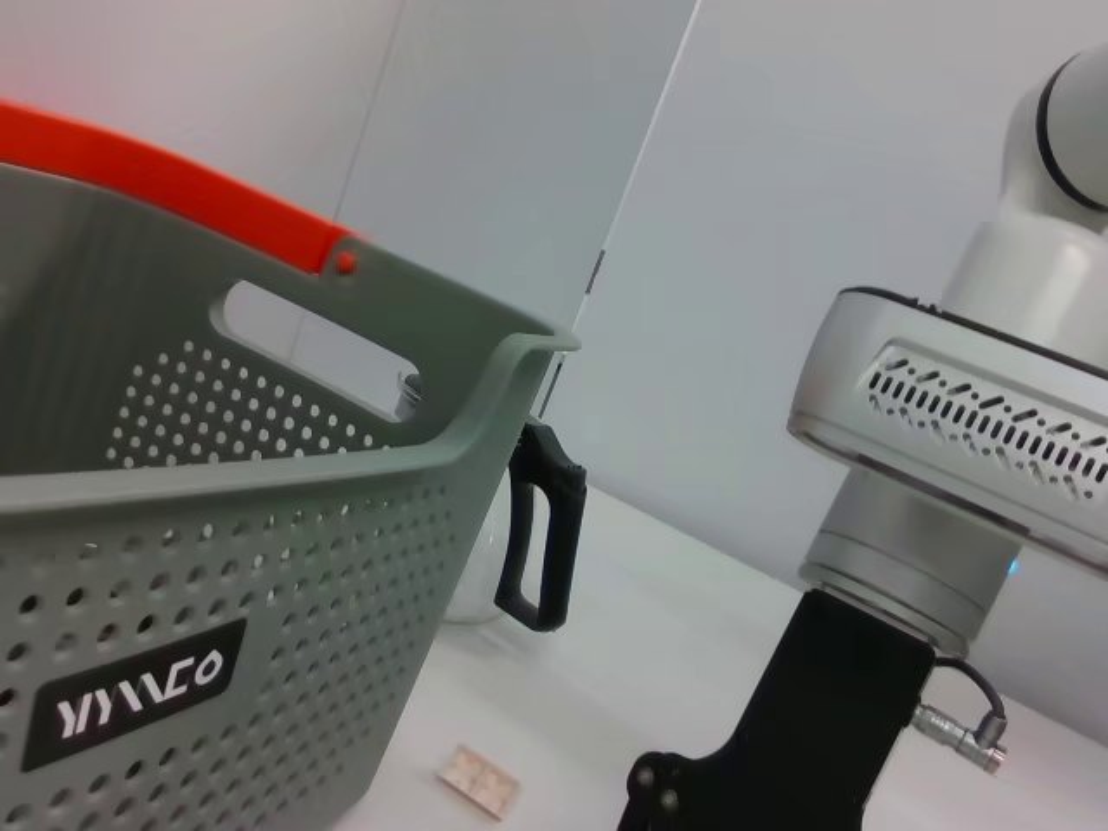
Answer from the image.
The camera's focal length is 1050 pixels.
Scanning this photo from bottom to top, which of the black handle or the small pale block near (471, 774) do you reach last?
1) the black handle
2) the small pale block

1) the black handle

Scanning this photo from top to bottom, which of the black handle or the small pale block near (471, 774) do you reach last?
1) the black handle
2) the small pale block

2) the small pale block

